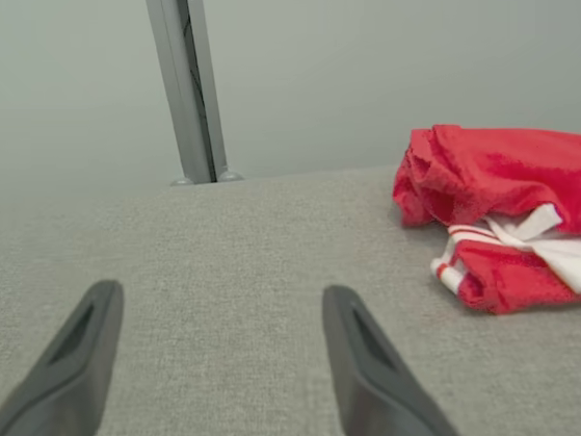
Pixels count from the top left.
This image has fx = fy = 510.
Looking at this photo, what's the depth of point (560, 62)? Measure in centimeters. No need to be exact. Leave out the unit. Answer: 69
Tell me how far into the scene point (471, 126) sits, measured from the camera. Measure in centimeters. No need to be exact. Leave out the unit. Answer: 72
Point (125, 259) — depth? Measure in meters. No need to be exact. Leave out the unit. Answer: 0.32
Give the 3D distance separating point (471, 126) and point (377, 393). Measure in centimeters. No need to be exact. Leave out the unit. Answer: 69
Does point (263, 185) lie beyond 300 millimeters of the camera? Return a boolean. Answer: True
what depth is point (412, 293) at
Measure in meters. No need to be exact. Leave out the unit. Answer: 0.27
